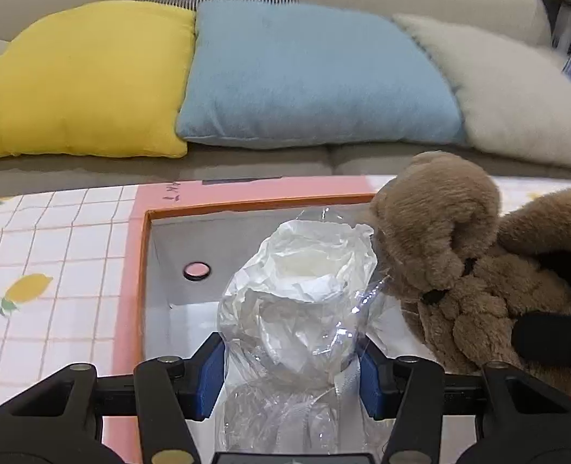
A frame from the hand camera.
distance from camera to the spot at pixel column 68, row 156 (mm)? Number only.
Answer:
522
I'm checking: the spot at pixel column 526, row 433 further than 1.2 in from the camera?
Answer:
Yes
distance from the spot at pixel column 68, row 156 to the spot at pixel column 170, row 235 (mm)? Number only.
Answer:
341
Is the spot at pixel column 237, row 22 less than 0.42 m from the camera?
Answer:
No
